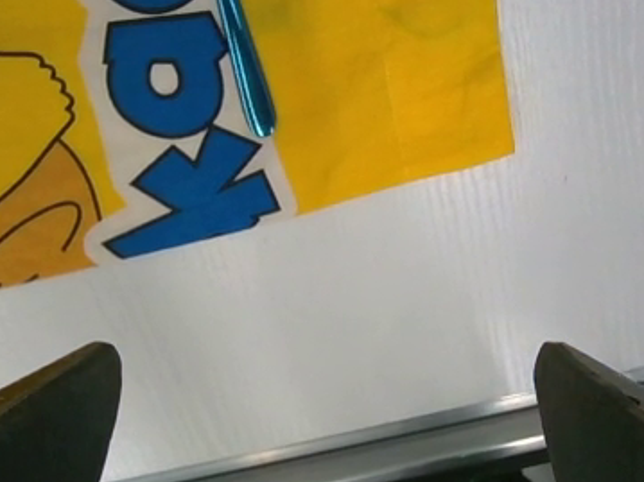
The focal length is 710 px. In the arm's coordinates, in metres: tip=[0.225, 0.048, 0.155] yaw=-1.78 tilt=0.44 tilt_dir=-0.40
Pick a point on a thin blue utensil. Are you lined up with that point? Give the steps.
Thin blue utensil: pixel (257, 99)
Going straight down, the gripper lands at: (297, 156)
Gap right in the picture: about -0.015 m
Gap up in the picture: about 0.023 m
Picture right, in the arm's axes = (cos(yaw), sin(yaw)) = (cos(-1.78), sin(-1.78)) = (-0.208, -0.978)
Picture up, in the arm's axes = (-sin(yaw), cos(yaw)) = (0.978, -0.208)
Move = gap right * picture right + gap up * picture up = -0.015 * (-0.208, -0.978) + 0.023 * (0.978, -0.208) = (0.026, 0.010) m
Goal = tip + move = (0.225, 0.048) + (0.026, 0.010) = (0.251, 0.058) m
Length of the move = sqrt(0.026^2 + 0.010^2) = 0.028 m
Lined up (within 0.02 m)? 0.028 >= 0.02, so no
